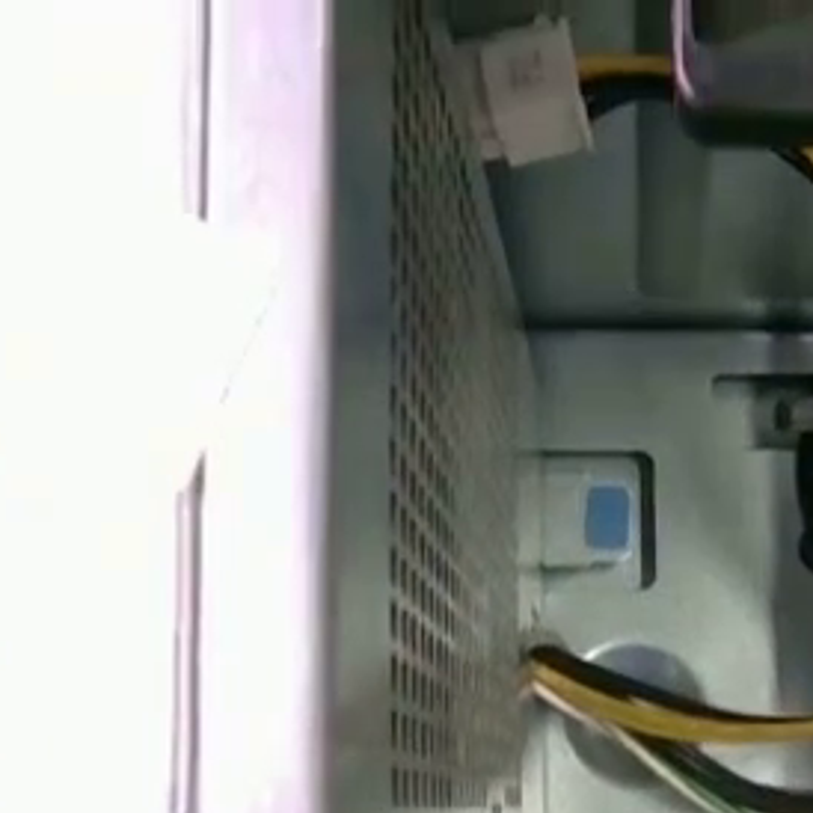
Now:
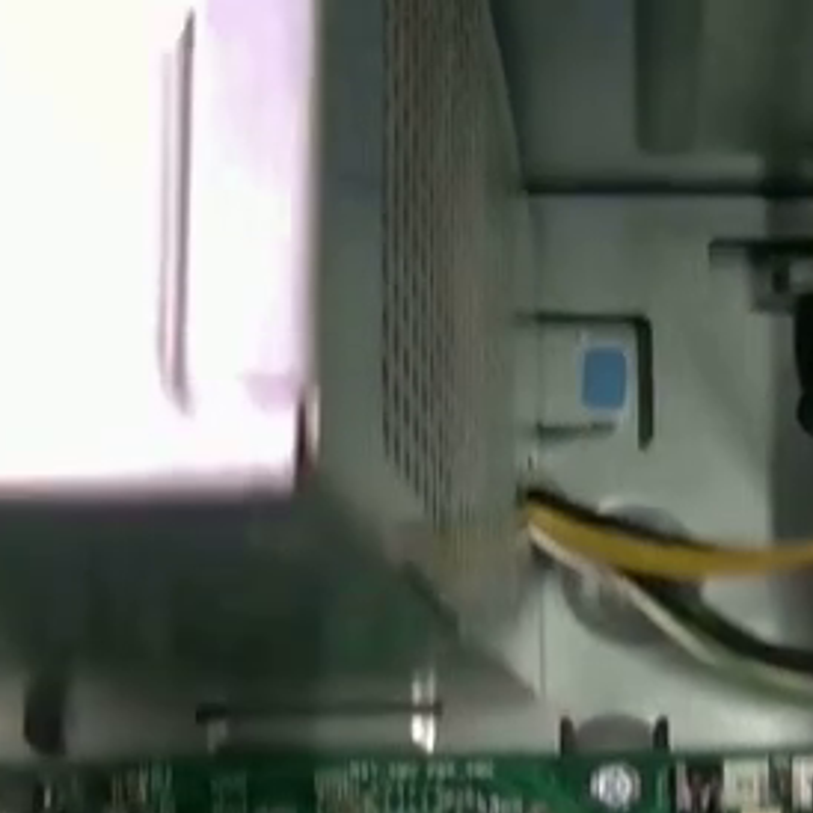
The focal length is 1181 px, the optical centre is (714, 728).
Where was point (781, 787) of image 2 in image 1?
out of view
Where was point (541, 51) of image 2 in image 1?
[543, 220]
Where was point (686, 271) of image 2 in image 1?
[689, 407]
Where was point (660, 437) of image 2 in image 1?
[662, 575]
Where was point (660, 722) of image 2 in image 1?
out of view
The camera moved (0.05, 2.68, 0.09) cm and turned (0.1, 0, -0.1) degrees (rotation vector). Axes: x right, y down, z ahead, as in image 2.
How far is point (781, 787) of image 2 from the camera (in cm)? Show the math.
Same point in image 1: out of view, so can't triangulate
Estimated depth ≈ 20.8 cm
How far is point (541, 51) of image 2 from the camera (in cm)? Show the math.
Same point in image 1: (543, 220)
Lens distortion: too large to triangulate
Estimated depth ≈ 18.2 cm
